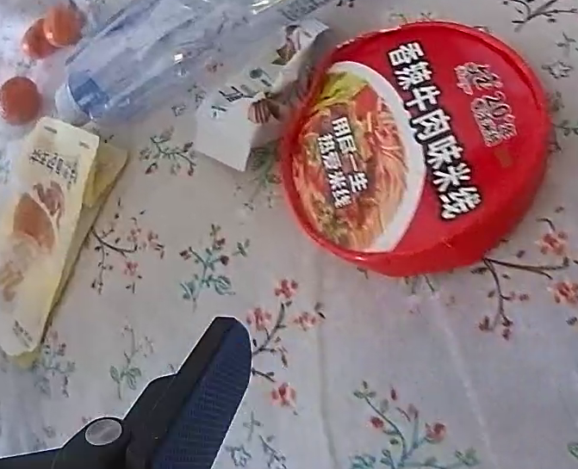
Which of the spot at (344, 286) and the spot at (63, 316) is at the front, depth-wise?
spot at (344, 286)
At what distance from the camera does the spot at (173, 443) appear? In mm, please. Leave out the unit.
83
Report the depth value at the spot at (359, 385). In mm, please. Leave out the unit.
196
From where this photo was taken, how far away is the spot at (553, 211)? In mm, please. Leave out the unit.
179
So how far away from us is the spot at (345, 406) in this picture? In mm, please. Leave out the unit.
195
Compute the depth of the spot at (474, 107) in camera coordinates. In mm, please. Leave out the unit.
197
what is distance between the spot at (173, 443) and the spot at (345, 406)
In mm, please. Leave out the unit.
123
